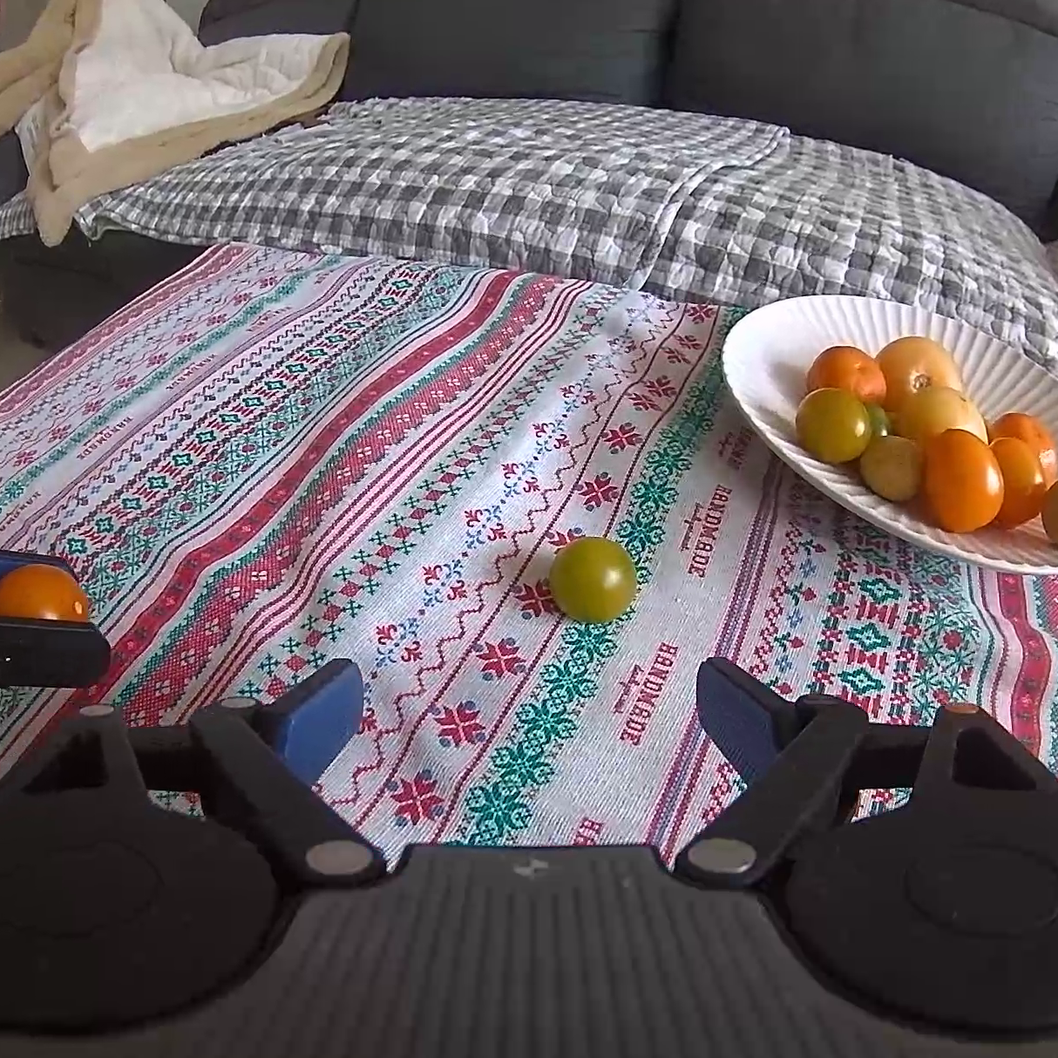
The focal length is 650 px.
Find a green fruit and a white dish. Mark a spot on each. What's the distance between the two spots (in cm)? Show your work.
Green fruit: pixel (593, 579), depth ≈ 20.6 cm
White dish: pixel (769, 343), depth ≈ 29.4 cm
Offset across the image ≈ 14.3 cm
Depth offset = 29.4 − 20.6 = 8.8 cm
Distance = √(offset across the image² + depth offset²) = √(14.3² + 8.8²) = 16.8 cm
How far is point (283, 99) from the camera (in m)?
0.886
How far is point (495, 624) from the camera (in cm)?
21.7
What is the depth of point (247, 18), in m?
0.978
